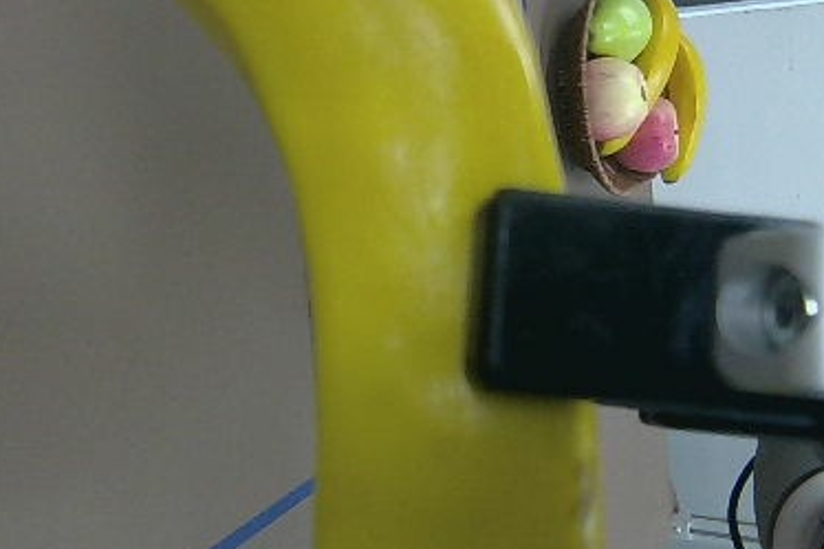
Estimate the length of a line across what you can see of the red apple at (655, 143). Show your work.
Physical size ~ 7.2 cm
Edge pixels: (635, 171), (676, 117)
Apparent size = sqrt((676 - 635)**2 + (171 - 117)**2) = 68 px
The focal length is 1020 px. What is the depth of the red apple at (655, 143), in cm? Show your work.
Distance from the camera = focal length * physical size / apparent size = 1020 * 7.2 / 68 = 108.0 cm
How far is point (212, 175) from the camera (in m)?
0.575
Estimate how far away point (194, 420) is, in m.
0.560
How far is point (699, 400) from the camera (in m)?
0.120
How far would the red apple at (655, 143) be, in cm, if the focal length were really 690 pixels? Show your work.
Distance from the camera = focal length * physical size / apparent size = 690 * 7.2 / 68 = 73.1 cm
